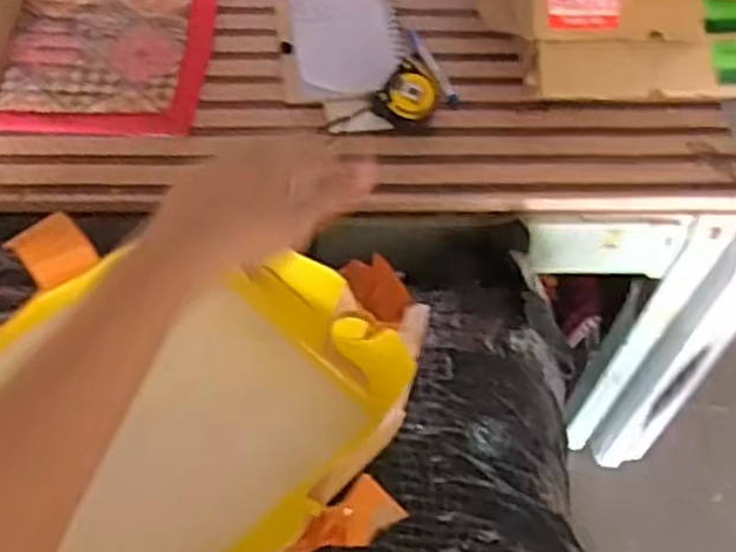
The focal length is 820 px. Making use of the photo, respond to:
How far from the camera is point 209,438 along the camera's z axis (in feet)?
2.10

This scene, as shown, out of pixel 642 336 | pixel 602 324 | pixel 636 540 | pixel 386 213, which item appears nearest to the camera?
pixel 386 213

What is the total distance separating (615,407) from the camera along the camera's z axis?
4.275 feet

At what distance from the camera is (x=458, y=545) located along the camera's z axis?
0.64 m

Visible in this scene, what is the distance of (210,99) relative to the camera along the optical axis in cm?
93.1

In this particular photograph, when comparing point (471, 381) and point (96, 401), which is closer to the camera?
point (96, 401)

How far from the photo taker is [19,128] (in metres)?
0.89

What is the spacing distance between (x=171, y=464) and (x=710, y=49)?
708 mm

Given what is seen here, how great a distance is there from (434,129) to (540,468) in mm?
403

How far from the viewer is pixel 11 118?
0.89m

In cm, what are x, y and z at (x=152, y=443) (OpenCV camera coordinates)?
(-16.1, 12.5, 61.6)

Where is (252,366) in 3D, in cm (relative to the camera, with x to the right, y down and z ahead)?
(-9.2, 7.2, 65.3)

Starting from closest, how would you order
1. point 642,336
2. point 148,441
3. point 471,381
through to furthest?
point 148,441, point 471,381, point 642,336

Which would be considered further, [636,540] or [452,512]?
[636,540]

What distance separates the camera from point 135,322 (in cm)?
39.9

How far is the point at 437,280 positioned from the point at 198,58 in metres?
0.39

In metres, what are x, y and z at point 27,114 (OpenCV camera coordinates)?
(-0.376, -0.179, 0.899)

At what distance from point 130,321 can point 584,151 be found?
665 mm

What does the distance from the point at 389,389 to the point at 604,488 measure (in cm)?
109.4

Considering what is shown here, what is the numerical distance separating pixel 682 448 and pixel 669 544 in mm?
172

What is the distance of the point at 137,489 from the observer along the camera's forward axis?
609mm

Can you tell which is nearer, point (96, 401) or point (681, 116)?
point (96, 401)

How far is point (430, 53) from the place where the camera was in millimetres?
974
